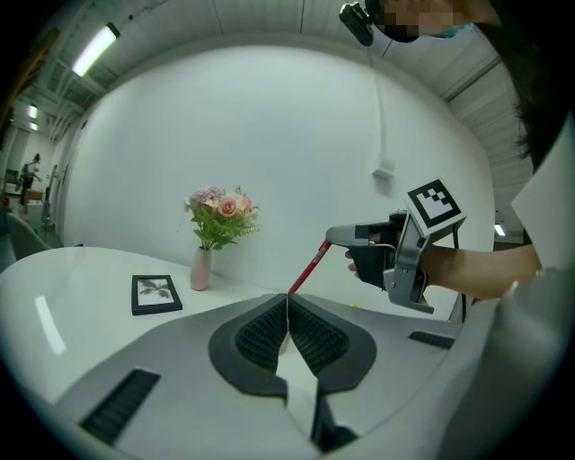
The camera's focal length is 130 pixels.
The point at (393, 322) has a depth from the camera of 5.4 centimetres.
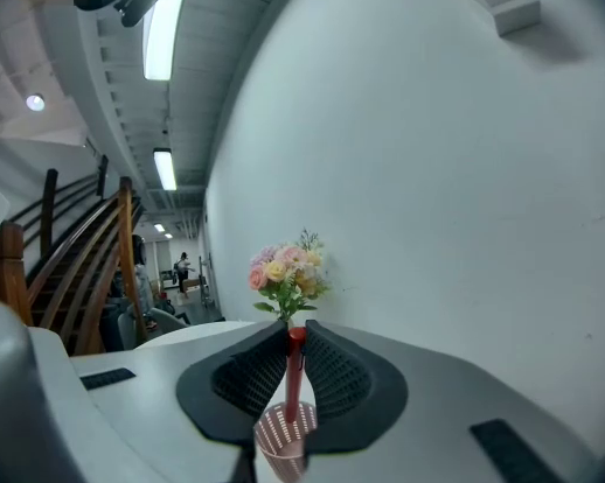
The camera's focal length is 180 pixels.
The red marker @ (297, 384) has a depth from the camera of 10.8 centimetres.
